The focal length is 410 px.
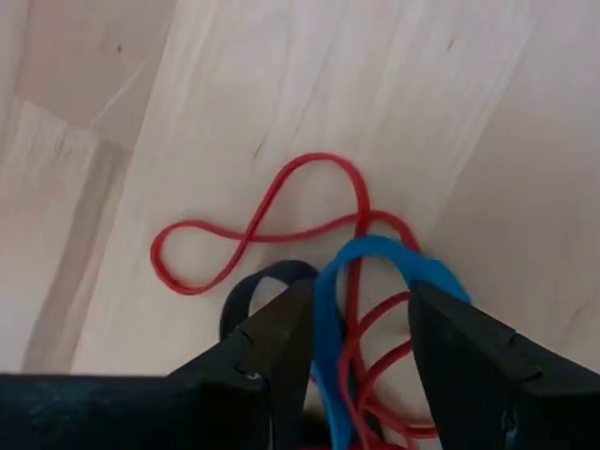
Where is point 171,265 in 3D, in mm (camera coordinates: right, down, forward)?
(-42, 13, 133)

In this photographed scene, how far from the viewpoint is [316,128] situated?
114mm

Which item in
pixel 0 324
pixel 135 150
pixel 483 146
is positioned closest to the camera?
pixel 483 146

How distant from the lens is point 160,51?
0.12 metres

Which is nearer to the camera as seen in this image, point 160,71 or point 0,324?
point 160,71

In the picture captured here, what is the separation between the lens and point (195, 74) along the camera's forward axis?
0.388 feet

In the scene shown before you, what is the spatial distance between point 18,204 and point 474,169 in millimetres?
147

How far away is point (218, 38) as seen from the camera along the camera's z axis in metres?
0.12

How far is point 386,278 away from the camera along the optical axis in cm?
11.8

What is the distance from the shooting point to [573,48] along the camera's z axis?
97mm

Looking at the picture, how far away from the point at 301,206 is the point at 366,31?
1.99 inches

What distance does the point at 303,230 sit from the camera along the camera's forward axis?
0.12 meters

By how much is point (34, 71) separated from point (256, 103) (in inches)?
2.88

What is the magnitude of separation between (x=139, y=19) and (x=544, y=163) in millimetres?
120

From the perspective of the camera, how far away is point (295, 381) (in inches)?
3.52

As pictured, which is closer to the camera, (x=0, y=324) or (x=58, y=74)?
(x=58, y=74)

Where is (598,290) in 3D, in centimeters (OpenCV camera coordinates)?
(8.2, 1.8, 10.7)
